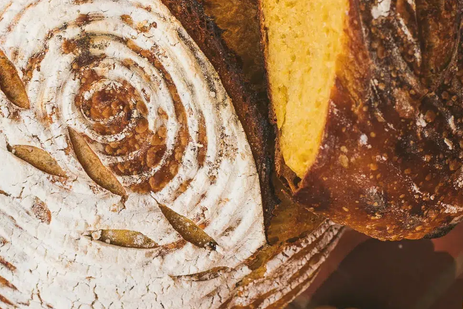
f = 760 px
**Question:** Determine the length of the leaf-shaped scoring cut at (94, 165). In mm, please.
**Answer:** 35

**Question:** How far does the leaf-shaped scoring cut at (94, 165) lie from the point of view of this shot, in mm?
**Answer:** 306

